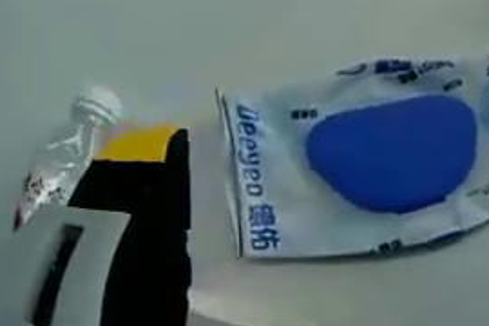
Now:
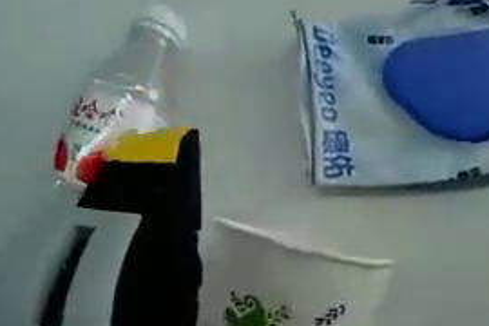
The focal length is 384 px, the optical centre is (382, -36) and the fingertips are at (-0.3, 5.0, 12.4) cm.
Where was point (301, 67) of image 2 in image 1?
[225, 145]
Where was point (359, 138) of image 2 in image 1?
[285, 212]
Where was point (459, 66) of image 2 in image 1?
[384, 137]
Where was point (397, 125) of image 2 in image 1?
[322, 199]
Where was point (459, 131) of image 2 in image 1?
[384, 202]
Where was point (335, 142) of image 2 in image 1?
[262, 215]
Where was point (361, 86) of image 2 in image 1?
[285, 160]
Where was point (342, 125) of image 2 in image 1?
[267, 199]
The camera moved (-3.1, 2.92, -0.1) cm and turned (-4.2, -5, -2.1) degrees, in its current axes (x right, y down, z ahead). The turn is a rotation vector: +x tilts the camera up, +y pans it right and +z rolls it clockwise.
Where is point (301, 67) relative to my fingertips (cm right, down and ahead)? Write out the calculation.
Same point in image 1: (225, 145)
Lens distortion: too large to triangulate
Depth by eye ~ 20.5 cm
Right of the camera ~ -4.5 cm
Down from the camera ~ 5.8 cm
Offset = (right, down, depth) - fingertips = (-4.5, 5.8, 20.5) - (-0.3, 5.0, 12.4) = (-4.2, 0.8, 8.1) cm
Between the fingers? no
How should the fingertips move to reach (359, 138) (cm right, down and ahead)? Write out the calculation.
Same point in image 1: (285, 212)
Lens distortion: too large to triangulate
Depth by eye ~ 19.0 cm
Right of the camera ~ -1.2 cm
Down from the camera ~ 9.3 cm
Offset = (right, down, depth) - fingertips = (-1.2, 9.3, 19.0) - (-0.3, 5.0, 12.4) = (-0.9, 4.3, 6.6) cm
Between the fingers? no
